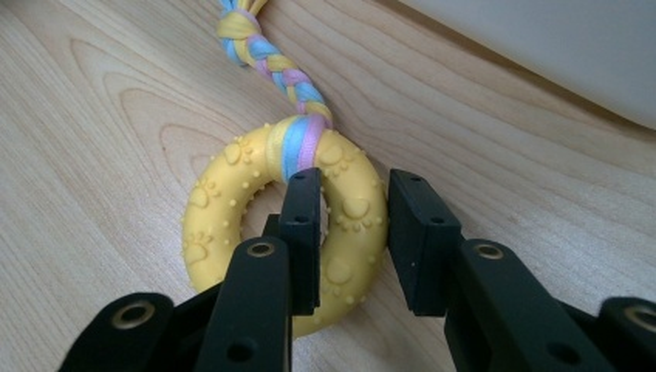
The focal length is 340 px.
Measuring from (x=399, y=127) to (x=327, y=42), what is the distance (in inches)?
1.98

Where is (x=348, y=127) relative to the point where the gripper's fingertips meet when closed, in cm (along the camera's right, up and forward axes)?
(0.0, 2.9, 2.0)

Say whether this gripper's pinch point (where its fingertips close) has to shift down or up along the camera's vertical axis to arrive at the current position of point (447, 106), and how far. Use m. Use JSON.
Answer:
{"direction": "up", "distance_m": 0.037}

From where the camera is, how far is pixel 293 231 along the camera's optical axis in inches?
2.85

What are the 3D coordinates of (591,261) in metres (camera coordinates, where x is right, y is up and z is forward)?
(0.086, -0.025, 0.109)

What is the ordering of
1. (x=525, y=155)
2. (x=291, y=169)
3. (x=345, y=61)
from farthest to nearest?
(x=345, y=61) > (x=525, y=155) > (x=291, y=169)

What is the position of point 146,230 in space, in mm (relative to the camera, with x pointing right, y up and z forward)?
(-71, -17, 132)

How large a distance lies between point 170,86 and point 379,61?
92mm

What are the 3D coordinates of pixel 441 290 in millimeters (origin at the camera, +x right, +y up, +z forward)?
(26, -24, 77)

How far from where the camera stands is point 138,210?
13.4cm

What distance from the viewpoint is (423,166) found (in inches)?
4.90

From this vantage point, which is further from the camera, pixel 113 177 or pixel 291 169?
pixel 113 177

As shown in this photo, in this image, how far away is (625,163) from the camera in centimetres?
11.5

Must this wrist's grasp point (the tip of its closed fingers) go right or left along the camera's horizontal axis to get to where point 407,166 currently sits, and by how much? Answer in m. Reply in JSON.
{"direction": "right", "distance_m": 0.021}

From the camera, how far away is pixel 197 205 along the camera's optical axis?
3.93 inches

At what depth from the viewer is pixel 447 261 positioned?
0.07 metres

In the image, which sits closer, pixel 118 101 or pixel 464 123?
pixel 464 123

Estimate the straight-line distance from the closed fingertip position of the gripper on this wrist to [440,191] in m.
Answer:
0.03

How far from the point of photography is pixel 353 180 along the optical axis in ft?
0.31

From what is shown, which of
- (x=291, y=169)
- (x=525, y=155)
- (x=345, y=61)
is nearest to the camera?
(x=291, y=169)

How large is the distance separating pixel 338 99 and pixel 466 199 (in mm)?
62

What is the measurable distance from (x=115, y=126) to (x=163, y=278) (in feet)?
0.23

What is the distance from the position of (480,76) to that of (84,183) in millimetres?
168

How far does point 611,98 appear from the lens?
110 millimetres

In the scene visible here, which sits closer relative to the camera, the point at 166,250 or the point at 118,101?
the point at 166,250

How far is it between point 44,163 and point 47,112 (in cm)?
2.6

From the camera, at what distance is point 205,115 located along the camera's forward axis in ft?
0.47
